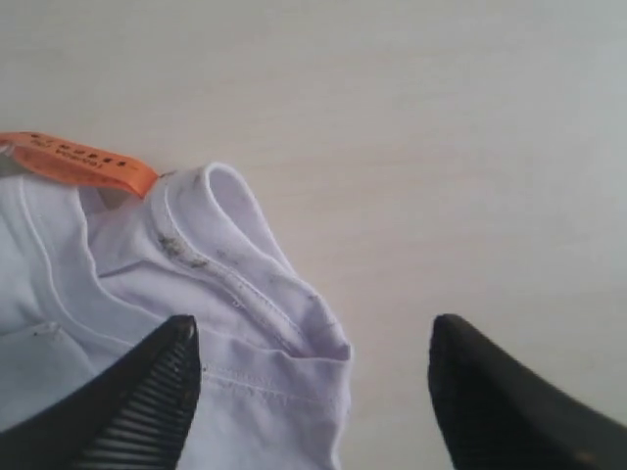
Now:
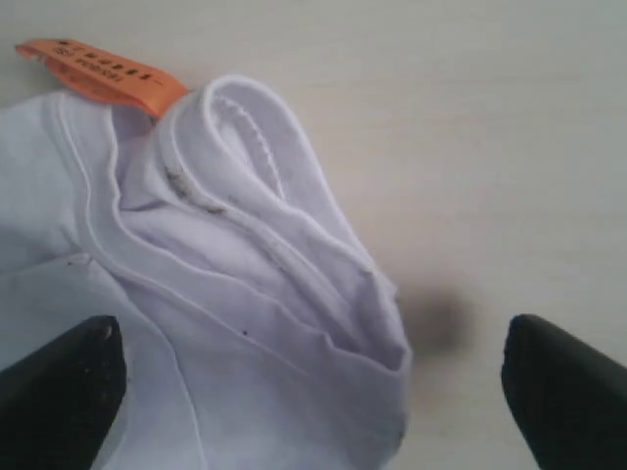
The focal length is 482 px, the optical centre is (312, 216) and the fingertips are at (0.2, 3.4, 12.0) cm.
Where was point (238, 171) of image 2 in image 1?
[232, 231]
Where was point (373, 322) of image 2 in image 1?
[323, 331]
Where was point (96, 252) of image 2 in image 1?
[64, 319]
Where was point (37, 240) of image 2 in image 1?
out of view
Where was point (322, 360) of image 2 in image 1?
[280, 371]
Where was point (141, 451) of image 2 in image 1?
out of view
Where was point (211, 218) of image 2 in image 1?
[187, 273]
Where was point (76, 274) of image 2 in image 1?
[42, 344]
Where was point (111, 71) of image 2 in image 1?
[90, 160]
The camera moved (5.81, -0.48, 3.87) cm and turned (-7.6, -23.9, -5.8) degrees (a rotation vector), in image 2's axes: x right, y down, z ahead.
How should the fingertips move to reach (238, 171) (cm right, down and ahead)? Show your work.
Match in image 1: (232, 231)
Lens distortion: small
Without the rotation = (232, 231) rotated by (7.6, 23.9, 5.8) degrees = (439, 168)
Parallax in x = 439 - 238 = 201 px
Pixels from centre = 439 - 312 = 127 px
Depth = (focal length * move right - pixels from centre * move ahead) / parallax = (482 * 5.81 - 127 * 3.87) / 201 = (2800.42 - 491.49) / 201 = 2308.93 / 201 = 11.5 cm
Right of the camera = (x - centre x) * depth / focal length = (238 - 312) * 11.5 / 482 = -1.8 cm
Down from the camera = (y - centre y) * depth / focal length = (171 - 216) * 11.5 / 482 = -1.1 cm
Offset = (right, down, depth) - fingertips = (-1.8, -1.1, 11.5) - (0.2, 3.4, 12.0) = (-2.0, -4.5, -0.5) cm
Between the fingers? no
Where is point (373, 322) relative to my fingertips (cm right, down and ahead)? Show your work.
Match in image 1: (323, 331)
Lens distortion: small
Without the rotation = (323, 331) rotated by (7.6, 23.9, 5.8) degrees = (526, 284)
Parallax in x = 526 - 373 = 153 px
Pixels from centre = 526 - 312 = 214 px
Depth = (focal length * move right - pixels from centre * move ahead) / parallax = (482 * 5.81 - 214 * 3.87) / 153 = (2800.42 - 828.18) / 153 = 1972.24 / 153 = 12.9 cm
Right of the camera = (x - centre x) * depth / focal length = (373 - 312) * 12.9 / 482 = 1.6 cm
Down from the camera = (y - centre y) * depth / focal length = (322 - 216) * 12.9 / 482 = 2.8 cm
Offset = (right, down, depth) - fingertips = (1.6, 2.8, 12.9) - (0.2, 3.4, 12.0) = (1.4, -0.6, 0.9) cm
Between the fingers? maybe
